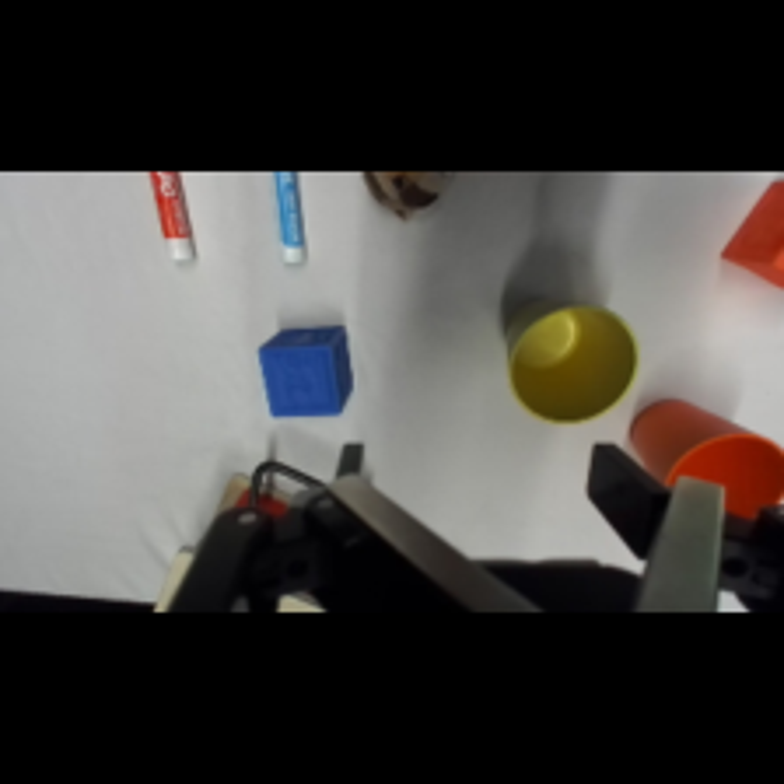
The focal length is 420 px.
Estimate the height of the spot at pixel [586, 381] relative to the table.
It's 43 mm up.
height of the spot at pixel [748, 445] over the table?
Its height is 47 mm.
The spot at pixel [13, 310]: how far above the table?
It's 0 mm up.
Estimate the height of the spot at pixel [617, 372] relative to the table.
It's 59 mm up.
